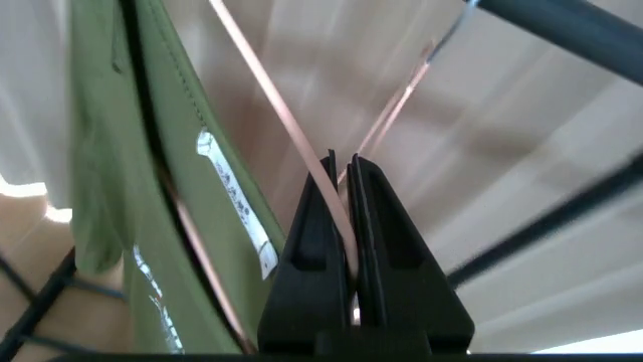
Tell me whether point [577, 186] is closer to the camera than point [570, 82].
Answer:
No.
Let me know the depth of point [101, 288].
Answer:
86.9 centimetres.
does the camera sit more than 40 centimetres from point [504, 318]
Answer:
Yes.
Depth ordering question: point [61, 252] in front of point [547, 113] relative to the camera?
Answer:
No.
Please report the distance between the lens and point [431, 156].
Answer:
56.4 centimetres.
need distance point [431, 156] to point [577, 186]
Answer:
28.1 centimetres.
